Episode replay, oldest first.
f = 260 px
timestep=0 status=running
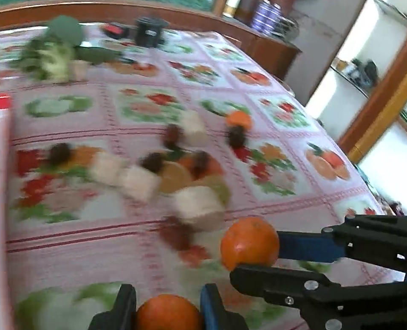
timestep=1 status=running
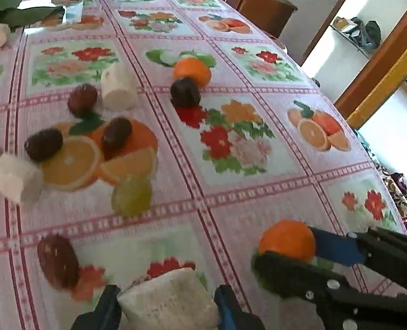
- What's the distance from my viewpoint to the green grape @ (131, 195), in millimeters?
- The depth at the green grape @ (131, 195) is 140 millimetres.
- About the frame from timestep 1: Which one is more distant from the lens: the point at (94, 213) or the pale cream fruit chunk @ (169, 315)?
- Between the point at (94, 213) and the pale cream fruit chunk @ (169, 315), the object deeper in the scene is the point at (94, 213).
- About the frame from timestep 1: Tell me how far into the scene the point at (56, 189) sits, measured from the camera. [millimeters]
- Relative to the camera, the point at (56, 189) sits at a depth of 143 millimetres.
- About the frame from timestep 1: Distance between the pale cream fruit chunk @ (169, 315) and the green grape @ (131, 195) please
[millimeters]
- The vector from the pale cream fruit chunk @ (169, 315) to the green grape @ (131, 195) has a length of 74 millimetres.
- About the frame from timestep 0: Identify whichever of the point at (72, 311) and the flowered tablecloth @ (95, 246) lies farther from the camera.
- Of the point at (72, 311) and the flowered tablecloth @ (95, 246), the more remote from the camera is the flowered tablecloth @ (95, 246).
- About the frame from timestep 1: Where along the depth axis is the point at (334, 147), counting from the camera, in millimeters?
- The range from the camera to the point at (334, 147) is 272 millimetres.
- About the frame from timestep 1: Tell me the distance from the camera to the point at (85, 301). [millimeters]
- The point at (85, 301) appears at a camera distance of 110 millimetres.
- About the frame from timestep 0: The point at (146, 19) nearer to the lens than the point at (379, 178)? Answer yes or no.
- Yes
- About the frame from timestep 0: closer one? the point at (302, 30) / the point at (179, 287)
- In the depth comparison of the point at (302, 30) and the point at (179, 287), the closer one is the point at (179, 287).
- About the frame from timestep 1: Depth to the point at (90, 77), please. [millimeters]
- Looking through the camera, the point at (90, 77) is about 219 millimetres away.
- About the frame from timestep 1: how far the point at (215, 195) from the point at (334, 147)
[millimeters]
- The point at (215, 195) and the point at (334, 147) are 173 millimetres apart.
